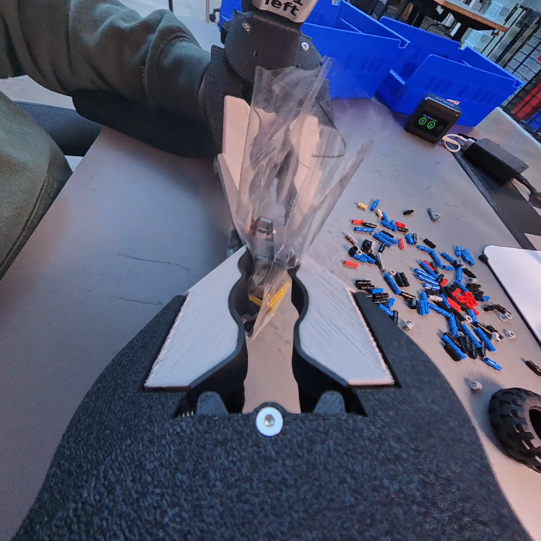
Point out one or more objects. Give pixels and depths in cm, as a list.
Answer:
- white sheet (524, 285): 29.2 cm
- bag (282, 161): 9.8 cm
- black adapter (494, 161): 45.0 cm

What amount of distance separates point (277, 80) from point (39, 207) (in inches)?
8.47

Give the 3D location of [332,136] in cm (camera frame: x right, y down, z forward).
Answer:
(2.3, -5.1, 8.8)

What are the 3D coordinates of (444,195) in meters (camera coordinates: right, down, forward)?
(0.278, -0.121, 0.375)

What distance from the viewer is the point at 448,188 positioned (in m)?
0.389

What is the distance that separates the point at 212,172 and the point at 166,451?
0.904 feet

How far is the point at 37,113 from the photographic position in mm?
330

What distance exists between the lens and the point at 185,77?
0.227 metres

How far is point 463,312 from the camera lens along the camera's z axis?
9.83 inches

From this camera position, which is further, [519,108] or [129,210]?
[519,108]

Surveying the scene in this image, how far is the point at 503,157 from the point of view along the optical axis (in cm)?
45.0

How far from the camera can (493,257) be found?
0.310 meters

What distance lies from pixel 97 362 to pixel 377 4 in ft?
13.414

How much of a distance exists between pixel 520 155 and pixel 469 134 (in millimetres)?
3397

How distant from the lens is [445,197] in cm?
37.1

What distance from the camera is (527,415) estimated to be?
0.568 ft

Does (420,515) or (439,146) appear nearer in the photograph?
(420,515)

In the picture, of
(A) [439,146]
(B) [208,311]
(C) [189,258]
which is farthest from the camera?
(A) [439,146]
